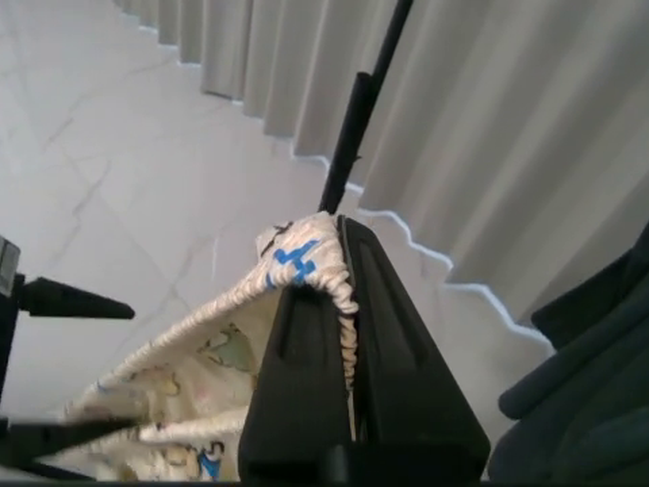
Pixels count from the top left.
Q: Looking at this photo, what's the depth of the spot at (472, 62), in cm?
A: 116.7
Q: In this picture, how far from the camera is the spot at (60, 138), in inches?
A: 59.0
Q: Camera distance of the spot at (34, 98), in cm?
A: 161.3
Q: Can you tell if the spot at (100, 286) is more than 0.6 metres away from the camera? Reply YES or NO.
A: YES
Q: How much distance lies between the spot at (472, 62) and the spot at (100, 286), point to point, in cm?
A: 115.6
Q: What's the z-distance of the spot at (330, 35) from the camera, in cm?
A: 141.5
